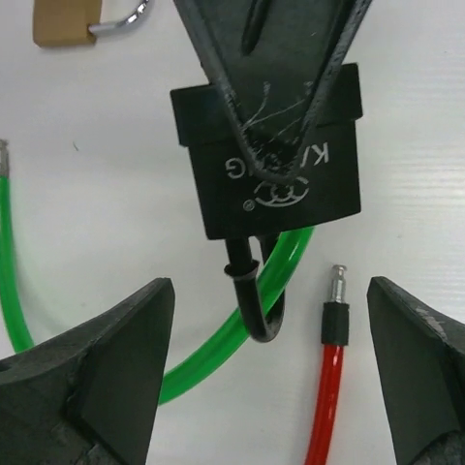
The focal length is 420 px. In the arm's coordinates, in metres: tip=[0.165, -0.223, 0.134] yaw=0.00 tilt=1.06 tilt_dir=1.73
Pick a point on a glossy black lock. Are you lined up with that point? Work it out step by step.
Glossy black lock: at (251, 207)
Where the gripper would land, going straight down: (282, 287)
Gap right in the picture ≈ 0.002 m
Gap up in the picture ≈ 0.023 m
Picture right, in the arm's axes = (cos(yaw), sin(yaw)) = (cos(0.00), sin(0.00)) = (1.000, 0.000)
Picture up, in the arm's axes = (-sin(yaw), cos(yaw)) = (0.000, 1.000)
Move = gap right × picture right + gap up × picture up = 0.002 × (1.000, 0.000) + 0.023 × (0.000, 1.000) = (0.002, 0.023) m
Target = tip + move = (0.165, -0.223) + (0.002, 0.023) = (0.167, -0.200) m
Distance to move = √(0.002² + 0.023²) = 0.023 m
Lined up (within 0.02 m)? 0.023 ≥ 0.02, so no
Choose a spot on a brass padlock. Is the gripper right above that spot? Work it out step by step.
Brass padlock: at (69, 26)
Where the gripper would land, going straight down: (282, 287)
Gap right in the picture ≈ -0.196 m
Gap up in the picture ≈ 0.210 m
Picture right, in the arm's axes = (cos(yaw), sin(yaw)) = (cos(0.00), sin(0.00)) = (1.000, 0.000)
Picture up, in the arm's axes = (-sin(yaw), cos(yaw)) = (0.000, 1.000)
Move = gap right × picture right + gap up × picture up = -0.196 × (1.000, 0.000) + 0.210 × (0.000, 1.000) = (-0.196, 0.210) m
Target = tip + move = (0.165, -0.223) + (-0.196, 0.210) = (-0.031, -0.013) m
Distance to move = √((-0.196)² + 0.210²) = 0.287 m
Lined up (within 0.02 m)? 0.287 ≥ 0.02, so no
